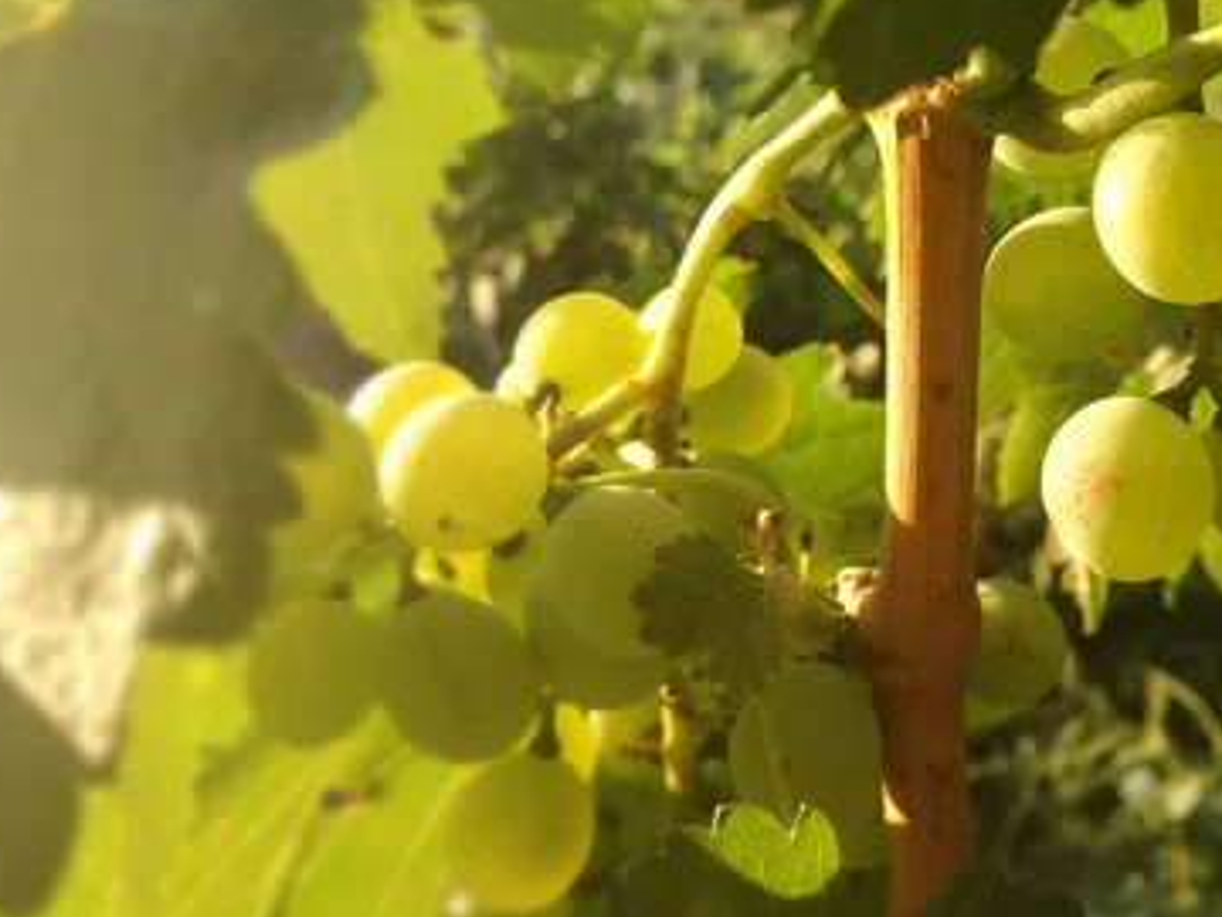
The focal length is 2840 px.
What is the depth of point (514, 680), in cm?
24.4
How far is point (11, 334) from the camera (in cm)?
19.5
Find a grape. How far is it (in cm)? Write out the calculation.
Location: (816, 755)
Endpoints: (772, 680), (877, 864)
Span in pixels = sqrt((877 - 772)^2 + (864 - 680)^2) = 212 px
Physical span: about 1.8 cm
Distance = focal length * physical span / span in pixels = 2840 * 1.8 / 212 = 24.1 cm
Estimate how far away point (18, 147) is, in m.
0.199
